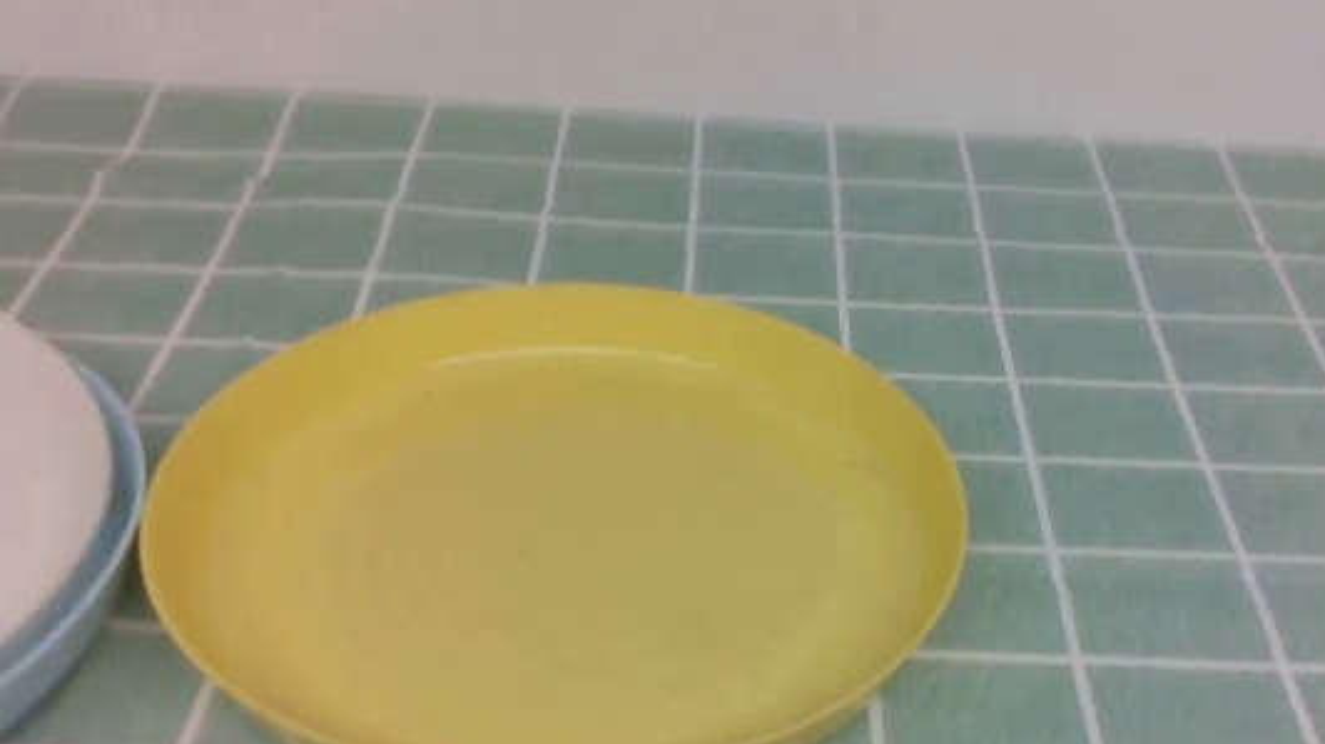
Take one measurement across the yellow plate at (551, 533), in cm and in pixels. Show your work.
Real span ≈ 19.3 cm
Opposite edges: (143, 548), (965, 548)
Span in pixels = 965 - 143 = 822 px
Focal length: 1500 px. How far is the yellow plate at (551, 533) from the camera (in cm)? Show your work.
Distance from the camera = focal length * real span / span in pixels = 1500 * 19.3 / 822 = 35.2 cm
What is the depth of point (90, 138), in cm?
53.0
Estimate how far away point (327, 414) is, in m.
0.411
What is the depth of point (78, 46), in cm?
55.3
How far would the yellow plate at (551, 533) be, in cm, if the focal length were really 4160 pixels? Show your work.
Distance from the camera = focal length * real span / span in pixels = 4160 * 19.3 / 822 = 97.7 cm
